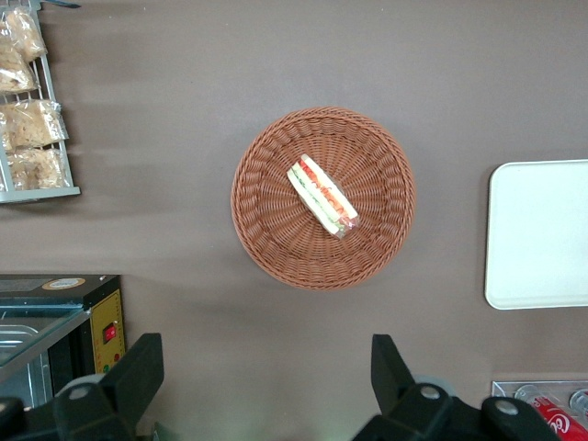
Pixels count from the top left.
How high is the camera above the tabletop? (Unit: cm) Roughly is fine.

62 centimetres

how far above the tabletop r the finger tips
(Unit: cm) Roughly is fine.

47 centimetres

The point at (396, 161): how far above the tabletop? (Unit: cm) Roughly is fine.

5 centimetres

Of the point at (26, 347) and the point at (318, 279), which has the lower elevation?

the point at (318, 279)

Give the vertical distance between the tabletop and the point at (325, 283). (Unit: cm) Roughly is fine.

5 centimetres

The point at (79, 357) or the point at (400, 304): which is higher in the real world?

the point at (79, 357)

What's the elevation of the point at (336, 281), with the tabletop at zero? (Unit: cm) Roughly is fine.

4 centimetres

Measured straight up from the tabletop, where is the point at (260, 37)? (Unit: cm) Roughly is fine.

0 centimetres

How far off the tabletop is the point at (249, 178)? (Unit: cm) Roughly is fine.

4 centimetres

